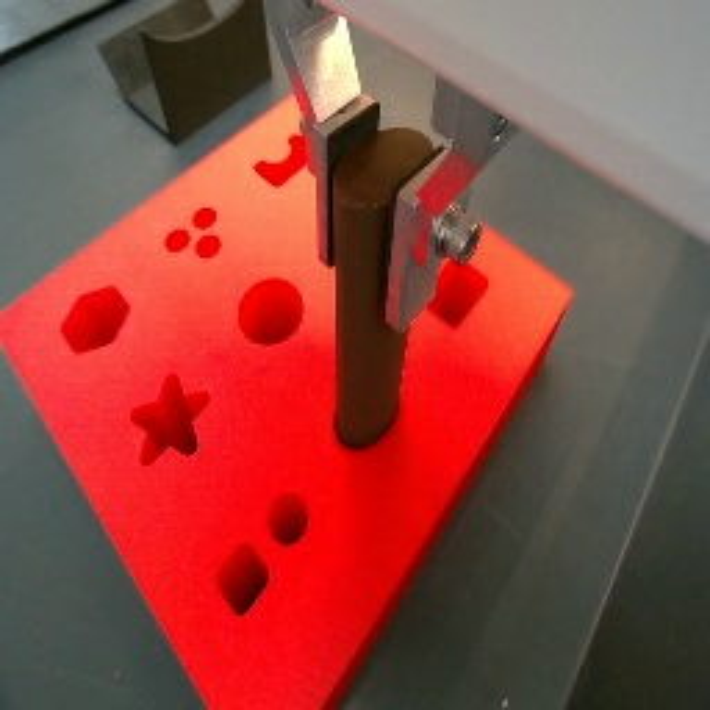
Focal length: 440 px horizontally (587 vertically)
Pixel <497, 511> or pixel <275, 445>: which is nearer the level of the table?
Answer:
Pixel <497, 511>
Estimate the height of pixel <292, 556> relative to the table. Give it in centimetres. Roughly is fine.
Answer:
5 centimeters
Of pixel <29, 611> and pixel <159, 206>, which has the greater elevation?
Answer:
Pixel <159, 206>
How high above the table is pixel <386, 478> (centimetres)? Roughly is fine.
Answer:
5 centimeters
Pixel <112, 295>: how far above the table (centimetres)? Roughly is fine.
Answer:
4 centimeters
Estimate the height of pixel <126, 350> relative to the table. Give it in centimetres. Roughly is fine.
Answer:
5 centimeters
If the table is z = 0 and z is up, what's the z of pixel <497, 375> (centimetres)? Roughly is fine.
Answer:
5 centimeters
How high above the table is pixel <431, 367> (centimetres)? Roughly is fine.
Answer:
5 centimeters
